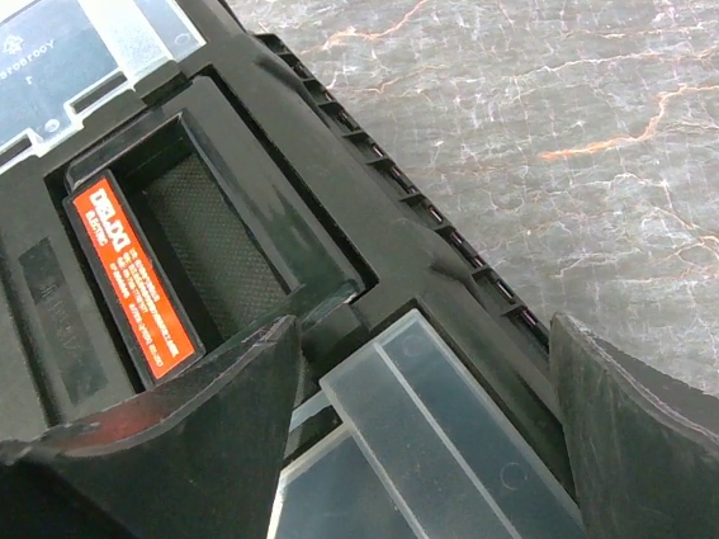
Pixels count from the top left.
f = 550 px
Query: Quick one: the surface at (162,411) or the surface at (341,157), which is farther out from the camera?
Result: surface at (341,157)
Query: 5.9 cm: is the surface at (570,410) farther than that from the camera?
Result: yes
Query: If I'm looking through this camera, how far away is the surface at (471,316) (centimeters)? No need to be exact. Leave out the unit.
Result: 16
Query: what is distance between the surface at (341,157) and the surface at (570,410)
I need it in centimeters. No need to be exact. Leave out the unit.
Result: 11
